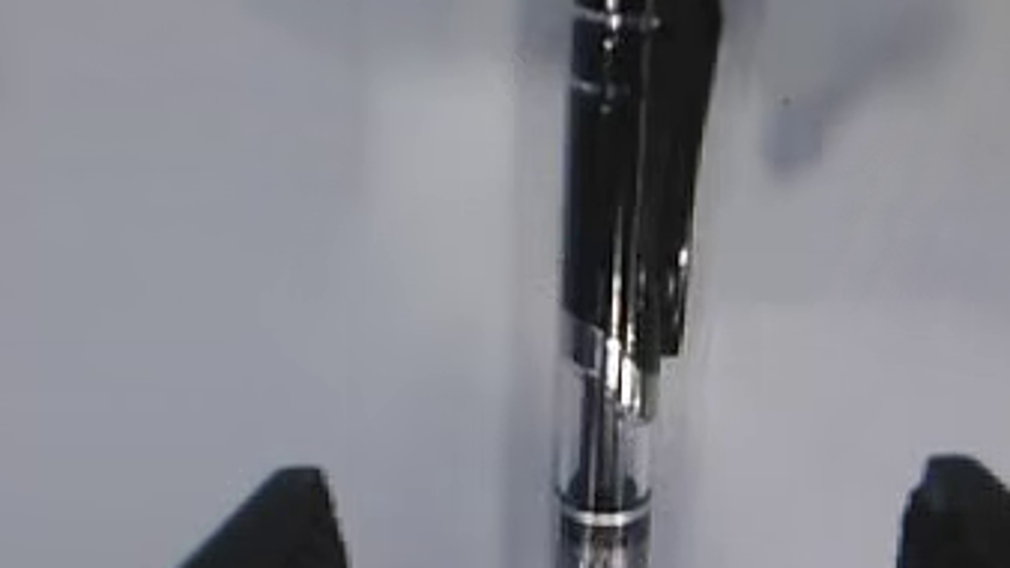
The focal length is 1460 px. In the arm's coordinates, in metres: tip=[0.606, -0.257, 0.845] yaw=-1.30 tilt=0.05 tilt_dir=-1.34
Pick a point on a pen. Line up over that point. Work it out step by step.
Pen: at (623, 437)
Where the gripper would land: (585, 267)
Gap right in the picture ≈ 0.004 m
Gap up in the picture ≈ -0.021 m
Picture right, in the arm's axes = (cos(yaw), sin(yaw)) = (cos(-1.30), sin(-1.30)) = (0.267, -0.964)
Picture up, in the arm's axes = (-sin(yaw), cos(yaw)) = (0.964, 0.267)
Move = gap right × picture right + gap up × picture up = 0.004 × (0.267, -0.964) + (-0.021) × (0.964, 0.267) = (-0.019, -0.009) m
Target = tip + move = (0.606, -0.257) + (-0.019, -0.009) = (0.587, -0.266) m
Distance to move = √((-0.019)² + (-0.009)²) = 0.021 m
Lined up before the move (within 0.02 m)? 0.021 ≥ 0.02, so no
